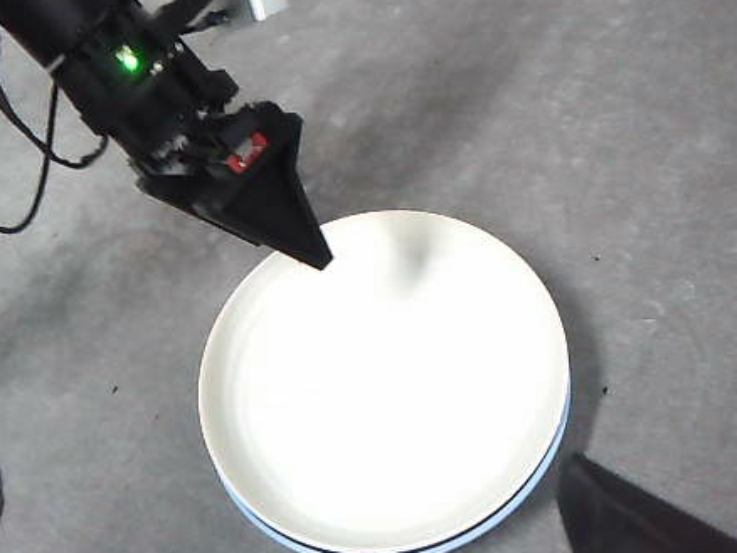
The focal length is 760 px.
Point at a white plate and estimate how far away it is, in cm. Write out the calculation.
Location: (384, 392)
Edges: (220, 477), (548, 294)
Size in the image = √((548 - 220)² + (477 - 294)²) = 376 px
Actual size ≈ 20.0 cm
Distance from the camera = focal length · actual size / size in the image = 760 · 20.0 / 376 = 40.4 cm
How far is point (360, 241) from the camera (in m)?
0.466
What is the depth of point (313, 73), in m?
0.636
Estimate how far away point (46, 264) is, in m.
0.603
